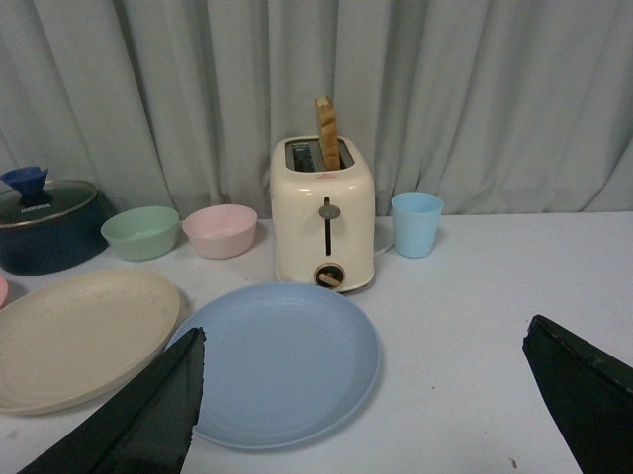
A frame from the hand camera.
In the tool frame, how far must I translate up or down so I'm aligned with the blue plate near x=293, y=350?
25.5 cm down
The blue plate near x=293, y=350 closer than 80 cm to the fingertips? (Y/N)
Y
